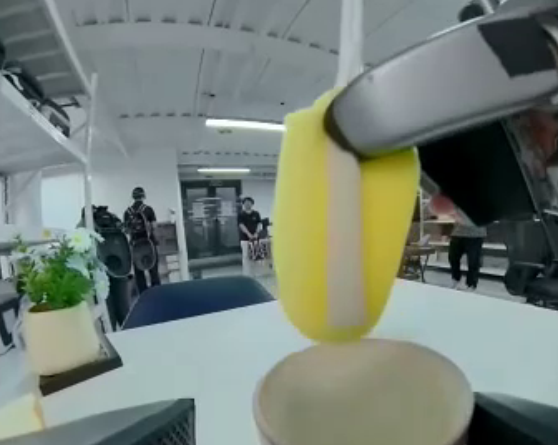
depth to the blue chair at (196, 299) ... 0.52 m
the brush at (339, 233) observed depth ... 0.10 m
lens-to-surface at (166, 331) distance ... 0.41 m
line length the brush at (339, 233) to the surface at (234, 196) ... 4.58 m
depth reading for the surface at (288, 53) ... 2.53 m
the surface at (198, 231) depth from viewpoint ... 4.55 m
